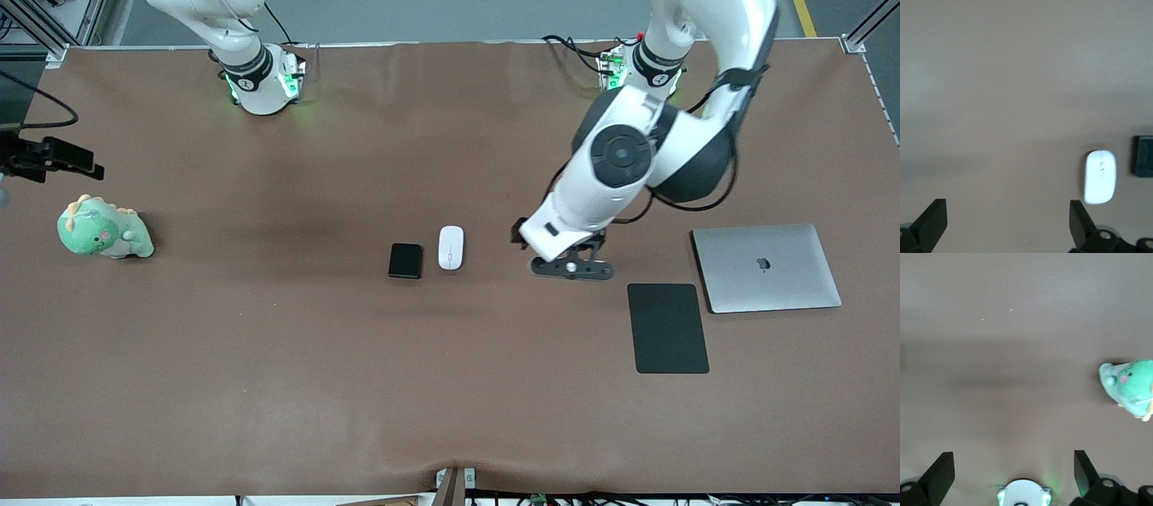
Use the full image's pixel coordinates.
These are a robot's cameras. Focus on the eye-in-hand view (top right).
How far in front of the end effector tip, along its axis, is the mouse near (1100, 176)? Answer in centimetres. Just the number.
23.6
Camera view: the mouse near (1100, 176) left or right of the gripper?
right
